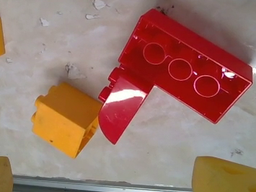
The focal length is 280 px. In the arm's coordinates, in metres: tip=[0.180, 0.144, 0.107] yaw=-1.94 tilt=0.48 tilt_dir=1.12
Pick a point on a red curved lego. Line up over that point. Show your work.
Red curved lego: pixel (122, 109)
Going straight down, the gripper lands at: (165, 77)
Offset right in the image ~ -0.022 m
Offset up in the image ~ -0.021 m
Image right, in the arm's axes = (cos(yaw), sin(yaw)) = (cos(-1.94), sin(-1.94)) = (-0.361, -0.933)
Image up, in the arm's axes = (-sin(yaw), cos(yaw)) = (0.933, -0.361)
Move = offset right * image right + offset up * image up = -0.022 * (-0.361, -0.933) + (-0.021) * (0.933, -0.361) = (-0.012, 0.028) m
Goal = tip + move = (0.180, 0.144) + (-0.012, 0.028) = (0.168, 0.172) m
Distance to move = sqrt((-0.012)**2 + 0.028**2) = 0.030 m
Lined up already (within 0.02 m)? 0.030 >= 0.02, so no
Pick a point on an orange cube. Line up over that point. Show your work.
Orange cube: pixel (63, 119)
Going straight down, the gripper lands at: (165, 77)
Offset right in the image ~ -0.064 m
Offset up in the image ~ -0.041 m
Image right, in the arm's axes = (cos(yaw), sin(yaw)) = (cos(-1.94), sin(-1.94)) = (-0.361, -0.933)
Image up, in the arm's axes = (-sin(yaw), cos(yaw)) = (0.933, -0.361)
Move = offset right * image right + offset up * image up = -0.064 * (-0.361, -0.933) + (-0.041) * (0.933, -0.361) = (-0.015, 0.075) m
Goal = tip + move = (0.180, 0.144) + (-0.015, 0.075) = (0.165, 0.219) m
Distance to move = sqrt((-0.015)**2 + 0.075**2) = 0.076 m
Lined up already (within 0.02 m)? 0.076 >= 0.02, so no
